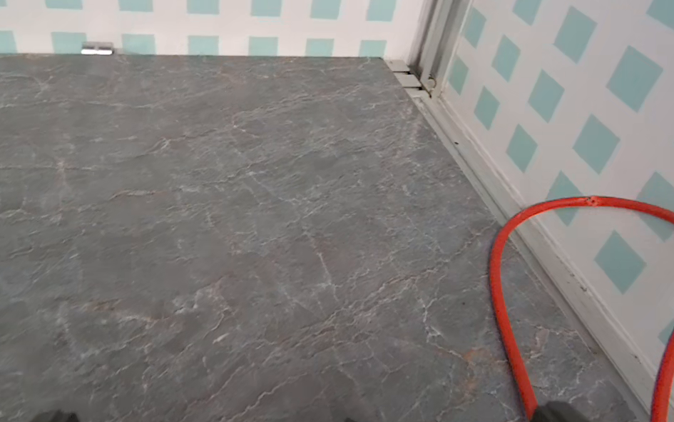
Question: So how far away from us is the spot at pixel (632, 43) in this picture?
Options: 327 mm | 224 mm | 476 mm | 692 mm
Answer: 327 mm

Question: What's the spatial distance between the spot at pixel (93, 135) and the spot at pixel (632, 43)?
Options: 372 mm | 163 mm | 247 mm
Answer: 372 mm

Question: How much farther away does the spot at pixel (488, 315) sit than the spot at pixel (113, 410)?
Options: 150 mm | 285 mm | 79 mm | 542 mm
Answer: 79 mm

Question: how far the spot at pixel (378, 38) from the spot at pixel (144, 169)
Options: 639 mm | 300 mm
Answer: 300 mm

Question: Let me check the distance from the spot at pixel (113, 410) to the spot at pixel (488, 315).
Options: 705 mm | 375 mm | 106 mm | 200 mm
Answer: 200 mm

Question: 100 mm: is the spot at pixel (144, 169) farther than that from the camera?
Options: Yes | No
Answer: Yes

